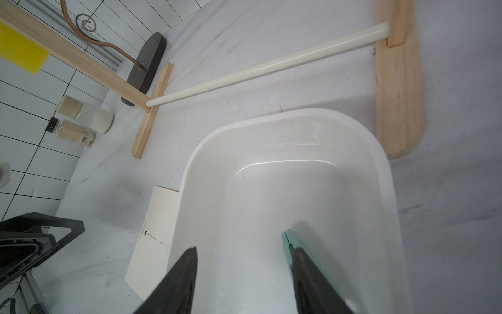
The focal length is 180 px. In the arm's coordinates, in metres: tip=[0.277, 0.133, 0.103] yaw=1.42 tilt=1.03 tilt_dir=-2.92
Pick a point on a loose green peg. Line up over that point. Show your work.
Loose green peg: at (288, 239)
Going straight down, the gripper lands at: (286, 255)
Gap right in the picture ≈ 0.003 m
Gap up in the picture ≈ 0.012 m
Picture right, in the arm's axes = (cos(yaw), sin(yaw)) = (cos(1.42), sin(1.42)) = (0.150, 0.989)
Picture up, in the arm's axes = (-sin(yaw), cos(yaw)) = (-0.989, 0.150)
Move = gap right × picture right + gap up × picture up = 0.003 × (0.150, 0.989) + 0.012 × (-0.989, 0.150) = (-0.011, 0.005) m
Goal = tip + move = (0.277, 0.133) + (-0.011, 0.005) = (0.266, 0.138) m
Distance to move = √((-0.011)² + 0.005²) = 0.012 m
Lined up to begin with (within 0.02 m)? 0.012 < 0.02, so yes
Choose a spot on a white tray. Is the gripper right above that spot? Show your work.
White tray: at (189, 168)
Going straight down, the gripper lands at: (286, 255)
Gap right in the picture ≈ -0.077 m
Gap up in the picture ≈ 0.072 m
Picture right, in the arm's axes = (cos(yaw), sin(yaw)) = (cos(1.42), sin(1.42)) = (0.150, 0.989)
Picture up, in the arm's axes = (-sin(yaw), cos(yaw)) = (-0.989, 0.150)
Move = gap right × picture right + gap up × picture up = -0.077 × (0.150, 0.989) + 0.072 × (-0.989, 0.150) = (-0.083, -0.065) m
Goal = tip + move = (0.277, 0.133) + (-0.083, -0.065) = (0.194, 0.068) m
Distance to move = √((-0.083)² + (-0.065)²) = 0.105 m
Lined up (within 0.02 m)? 0.105 ≥ 0.02, so no
